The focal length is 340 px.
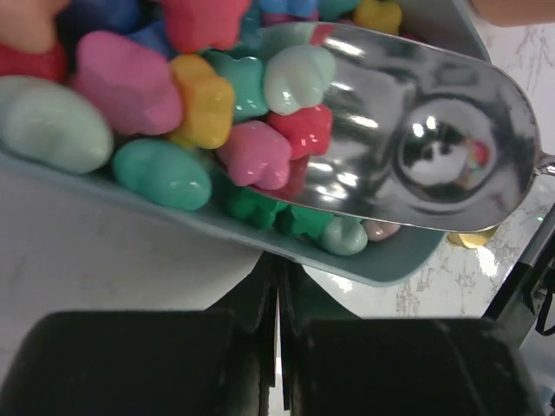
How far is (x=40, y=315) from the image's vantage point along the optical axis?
108mm

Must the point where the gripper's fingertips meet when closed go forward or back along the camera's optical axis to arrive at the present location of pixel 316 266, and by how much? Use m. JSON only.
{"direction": "back", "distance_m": 0.030}

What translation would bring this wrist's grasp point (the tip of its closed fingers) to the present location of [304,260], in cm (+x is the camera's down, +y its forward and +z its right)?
(-0.1, -3.4, 0.9)

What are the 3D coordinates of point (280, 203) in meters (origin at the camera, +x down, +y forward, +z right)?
(-0.002, 0.115, -0.001)

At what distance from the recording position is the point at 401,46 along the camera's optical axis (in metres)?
0.108

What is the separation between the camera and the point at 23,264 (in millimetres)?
101

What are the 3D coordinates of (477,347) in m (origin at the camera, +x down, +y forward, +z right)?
(0.013, 0.032, 0.018)

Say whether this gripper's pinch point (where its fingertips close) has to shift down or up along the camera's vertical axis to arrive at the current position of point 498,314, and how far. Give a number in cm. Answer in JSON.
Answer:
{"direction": "down", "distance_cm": 9.5}

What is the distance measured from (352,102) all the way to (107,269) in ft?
0.328

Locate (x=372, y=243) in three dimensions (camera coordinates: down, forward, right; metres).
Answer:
(0.016, 0.152, 0.040)

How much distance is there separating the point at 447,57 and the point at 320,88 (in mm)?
49

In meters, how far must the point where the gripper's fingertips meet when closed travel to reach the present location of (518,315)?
0.385

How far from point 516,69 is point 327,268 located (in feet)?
0.723

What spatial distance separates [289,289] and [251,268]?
6.1cm

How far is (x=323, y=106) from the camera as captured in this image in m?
0.102

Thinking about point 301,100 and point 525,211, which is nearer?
point 301,100

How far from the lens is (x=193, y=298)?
13.9cm

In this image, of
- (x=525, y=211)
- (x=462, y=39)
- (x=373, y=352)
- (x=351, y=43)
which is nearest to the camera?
(x=373, y=352)

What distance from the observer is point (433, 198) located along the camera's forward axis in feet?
0.405

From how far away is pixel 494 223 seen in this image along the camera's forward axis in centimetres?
11.9

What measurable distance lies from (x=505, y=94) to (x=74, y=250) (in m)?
0.152

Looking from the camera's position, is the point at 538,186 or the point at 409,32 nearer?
the point at 409,32

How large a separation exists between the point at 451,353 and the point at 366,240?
0.115 m

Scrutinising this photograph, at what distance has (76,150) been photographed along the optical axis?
7.4cm

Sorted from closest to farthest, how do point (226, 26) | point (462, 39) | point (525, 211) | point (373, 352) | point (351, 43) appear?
point (373, 352) < point (226, 26) < point (351, 43) < point (462, 39) < point (525, 211)

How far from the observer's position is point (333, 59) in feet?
0.327

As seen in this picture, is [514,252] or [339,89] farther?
[514,252]
